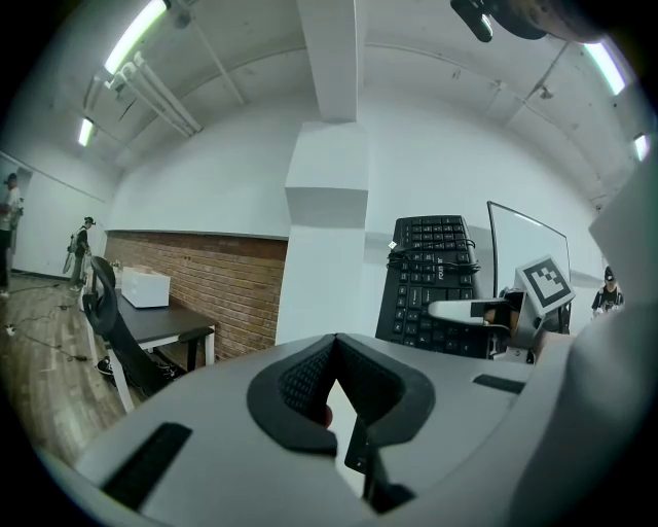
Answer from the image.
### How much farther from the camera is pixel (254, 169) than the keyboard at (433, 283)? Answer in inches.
32.4 inches

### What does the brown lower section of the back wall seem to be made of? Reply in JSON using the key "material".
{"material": "brick"}

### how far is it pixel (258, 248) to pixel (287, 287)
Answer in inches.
18.4 inches

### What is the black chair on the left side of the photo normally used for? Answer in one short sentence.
It is normally used for sitting on.

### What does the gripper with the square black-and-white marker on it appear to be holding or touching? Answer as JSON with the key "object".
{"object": "black keyboard"}

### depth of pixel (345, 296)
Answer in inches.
30.4 inches

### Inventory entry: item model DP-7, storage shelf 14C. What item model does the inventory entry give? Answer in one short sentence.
The item model is DP-7.

